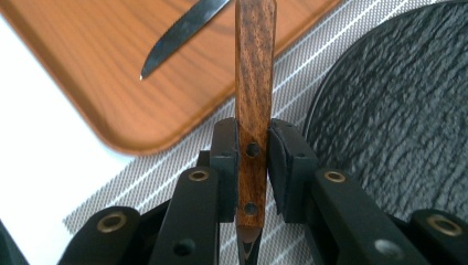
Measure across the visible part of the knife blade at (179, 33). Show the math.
Actual size ≈ 1.5 cm
Endpoints: (172, 26), (187, 41)
Size in the image = √((187 − 172)² + (41 − 26)²) = 21 px
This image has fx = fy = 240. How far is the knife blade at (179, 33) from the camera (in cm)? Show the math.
Distance = focal length × actual size / size in the image = 240 × 1.5 / 21 = 17.1 cm
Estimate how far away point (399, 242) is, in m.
0.05
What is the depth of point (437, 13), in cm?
13.7
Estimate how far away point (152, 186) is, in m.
0.15
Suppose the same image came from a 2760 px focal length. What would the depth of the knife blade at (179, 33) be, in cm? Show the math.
Distance = focal length × actual size / size in the image = 2760 × 1.5 / 21 = 197.1 cm
